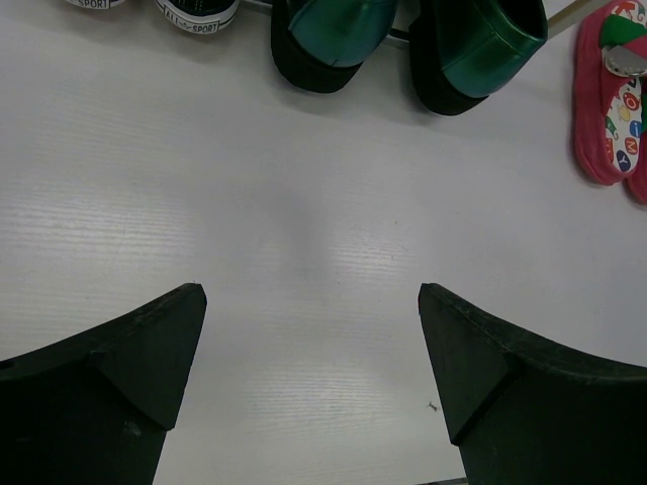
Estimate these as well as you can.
* **pixel 128,43 camera distance:** 31cm.
* **pixel 353,210 camera distance:** 37cm.
* **pixel 280,359 camera distance:** 33cm.
* **pixel 456,401 camera distance:** 11cm.
* **pixel 500,185 camera distance:** 44cm.
* **pixel 158,303 camera distance:** 12cm.
